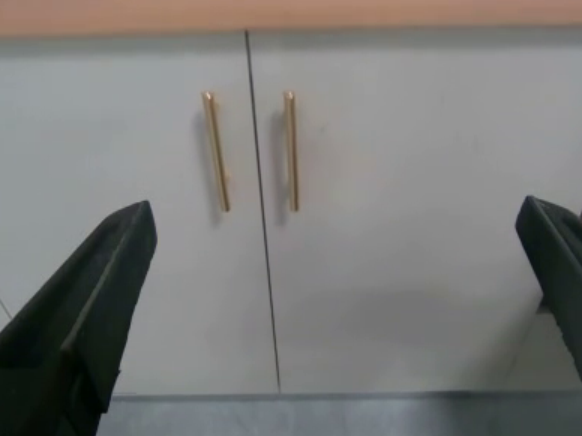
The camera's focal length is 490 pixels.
### Give me the depth of the cabinet doors seen at (260, 188). I need it in cm.
59.5

### When you look at this picture and think about how far things are from the camera, which would you say is nearer, the surface at (486, 54) or the surface at (303, 405)?
surface at (486, 54)

### How far back from the lens is the surface at (9, 59)? I need it in cm.
49.6

### Guess how far the surface at (113, 93) is from the lens. I need it in cm.
51.8

### I want to know how far the surface at (113, 93) is from the surface at (326, 123). I need it in cm.
22.4

### How far does the surface at (266, 128) lie from the point of view of this shot? I need it in cm.
54.4

### Depth estimate for the surface at (390, 87), please. I need it in cm.
51.7

### Compute the depth of the surface at (326, 123) in camera coordinates. I need it in cm.
54.1

